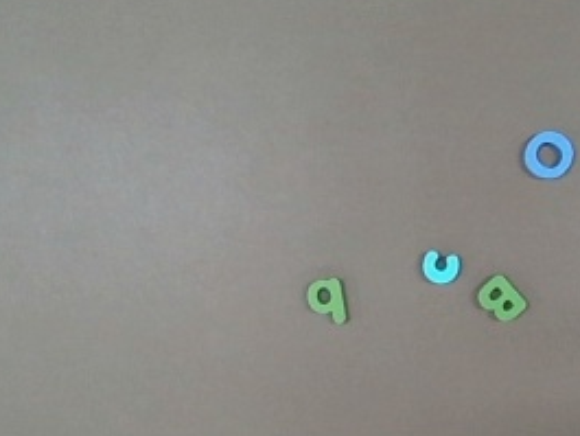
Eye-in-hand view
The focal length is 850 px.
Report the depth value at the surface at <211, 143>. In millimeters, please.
618 millimeters
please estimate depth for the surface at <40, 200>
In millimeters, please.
633 millimeters
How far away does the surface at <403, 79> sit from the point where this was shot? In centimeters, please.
60.1 centimeters
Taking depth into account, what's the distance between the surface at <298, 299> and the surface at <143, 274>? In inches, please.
4.4 inches
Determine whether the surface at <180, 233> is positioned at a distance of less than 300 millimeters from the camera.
No
